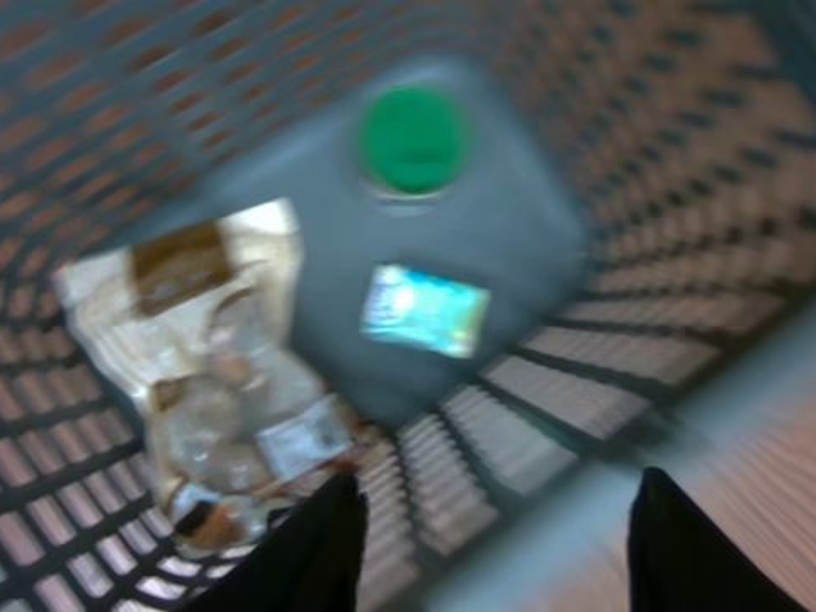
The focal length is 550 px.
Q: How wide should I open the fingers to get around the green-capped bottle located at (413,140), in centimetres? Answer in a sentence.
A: Side to side, the width of the green-capped bottle located at (413,140) is about 7.1 centimetres.
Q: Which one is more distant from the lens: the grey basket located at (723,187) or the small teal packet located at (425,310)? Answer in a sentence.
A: Out of the grey basket located at (723,187) and the small teal packet located at (425,310), the one further from the camera is the small teal packet.
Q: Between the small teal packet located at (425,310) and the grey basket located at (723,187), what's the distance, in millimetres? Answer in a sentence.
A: In the real scene, the small teal packet located at (425,310) and the grey basket located at (723,187) are separated by 203 millimetres, point to point.
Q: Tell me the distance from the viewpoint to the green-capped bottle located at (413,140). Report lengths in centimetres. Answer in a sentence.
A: Relative to the camera, the green-capped bottle located at (413,140) sits at a depth of 34.9 centimetres.
